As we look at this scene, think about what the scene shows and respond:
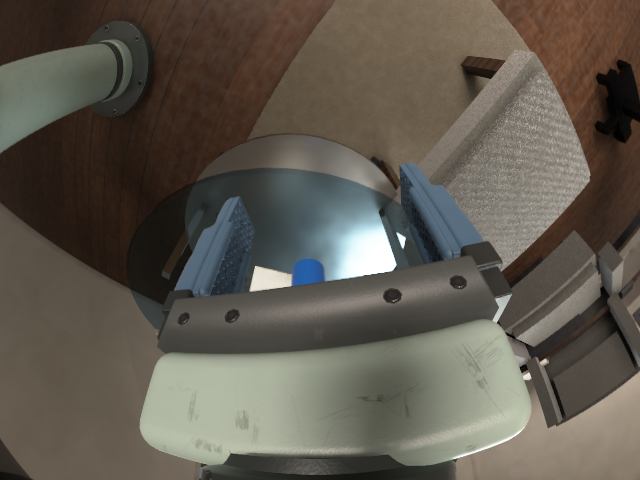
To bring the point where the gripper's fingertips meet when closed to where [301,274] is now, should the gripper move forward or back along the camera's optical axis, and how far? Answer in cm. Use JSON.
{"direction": "forward", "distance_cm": 31.9}

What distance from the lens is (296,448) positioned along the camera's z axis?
0.037 m

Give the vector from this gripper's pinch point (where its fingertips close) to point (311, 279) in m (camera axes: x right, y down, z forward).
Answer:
(-0.016, 0.095, 0.307)

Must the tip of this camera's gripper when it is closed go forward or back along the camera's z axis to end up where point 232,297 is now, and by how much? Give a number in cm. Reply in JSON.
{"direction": "back", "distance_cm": 8.0}

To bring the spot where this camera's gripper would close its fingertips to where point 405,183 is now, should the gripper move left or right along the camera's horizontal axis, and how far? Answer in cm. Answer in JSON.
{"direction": "right", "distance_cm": 4.5}

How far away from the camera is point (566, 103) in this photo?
2.658 ft

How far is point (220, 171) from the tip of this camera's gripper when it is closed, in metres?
0.715

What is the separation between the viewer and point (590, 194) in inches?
45.65

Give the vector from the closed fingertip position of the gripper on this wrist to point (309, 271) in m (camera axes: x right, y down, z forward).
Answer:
(-0.021, 0.083, 0.322)

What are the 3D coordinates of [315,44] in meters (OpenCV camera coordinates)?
(-0.017, -0.749, 0.788)

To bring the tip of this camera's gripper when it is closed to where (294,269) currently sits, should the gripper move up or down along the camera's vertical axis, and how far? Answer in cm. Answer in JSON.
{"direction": "down", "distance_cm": 8.2}

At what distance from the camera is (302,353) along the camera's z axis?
0.055 m

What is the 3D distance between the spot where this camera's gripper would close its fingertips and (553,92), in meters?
0.860

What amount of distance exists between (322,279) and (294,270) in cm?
5.9

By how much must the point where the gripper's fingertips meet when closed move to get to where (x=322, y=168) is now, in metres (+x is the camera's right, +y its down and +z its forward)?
(0.006, -0.194, 0.614)

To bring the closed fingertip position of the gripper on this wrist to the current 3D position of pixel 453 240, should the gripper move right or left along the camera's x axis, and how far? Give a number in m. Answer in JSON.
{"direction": "right", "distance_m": 0.047}

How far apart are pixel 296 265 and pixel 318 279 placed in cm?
5.9

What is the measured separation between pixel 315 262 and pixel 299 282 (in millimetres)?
61

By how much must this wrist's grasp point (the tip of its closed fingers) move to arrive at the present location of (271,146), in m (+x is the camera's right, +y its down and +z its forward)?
(-0.144, -0.252, 0.565)

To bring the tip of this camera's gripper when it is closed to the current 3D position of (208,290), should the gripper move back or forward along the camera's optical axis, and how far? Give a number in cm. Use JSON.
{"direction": "back", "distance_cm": 5.7}
